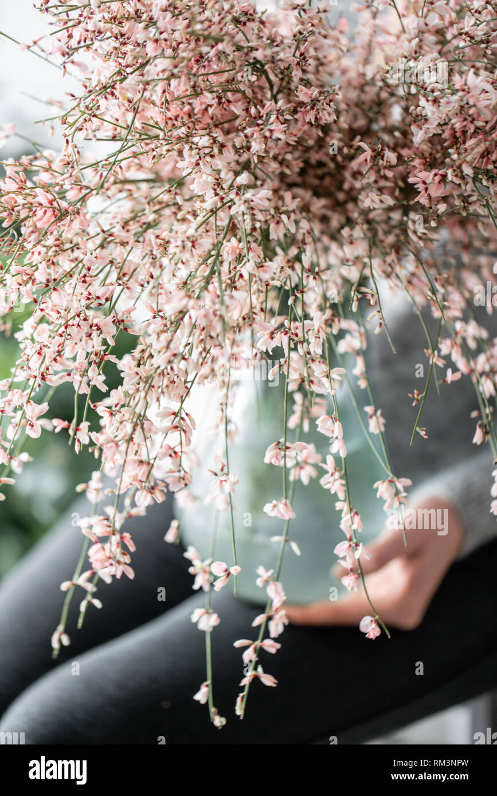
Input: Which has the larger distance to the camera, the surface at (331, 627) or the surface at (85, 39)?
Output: the surface at (331, 627)
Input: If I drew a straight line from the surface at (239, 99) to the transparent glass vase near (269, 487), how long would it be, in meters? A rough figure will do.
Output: 0.34 m
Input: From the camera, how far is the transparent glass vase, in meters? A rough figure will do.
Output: 0.75 m
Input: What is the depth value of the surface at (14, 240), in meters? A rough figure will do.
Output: 0.58 m
